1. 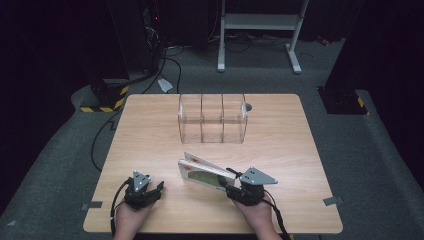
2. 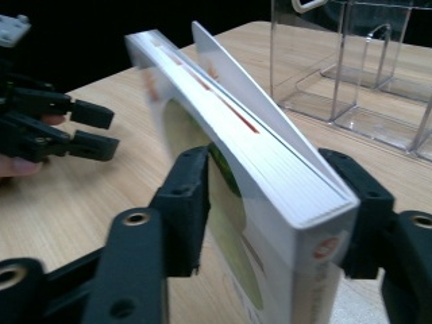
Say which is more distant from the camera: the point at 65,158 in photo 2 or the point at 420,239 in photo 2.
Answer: the point at 65,158 in photo 2
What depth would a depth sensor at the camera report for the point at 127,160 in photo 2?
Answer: 12 in
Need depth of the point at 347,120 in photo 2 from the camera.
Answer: 11 in
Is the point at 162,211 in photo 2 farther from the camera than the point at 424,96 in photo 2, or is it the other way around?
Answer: the point at 424,96 in photo 2
